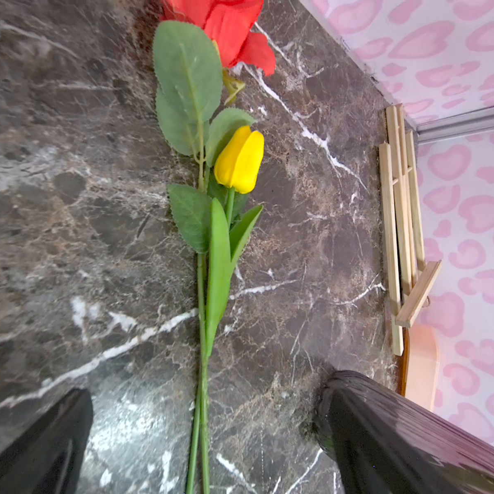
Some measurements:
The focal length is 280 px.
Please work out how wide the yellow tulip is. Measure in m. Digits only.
0.029
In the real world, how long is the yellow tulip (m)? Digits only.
0.043
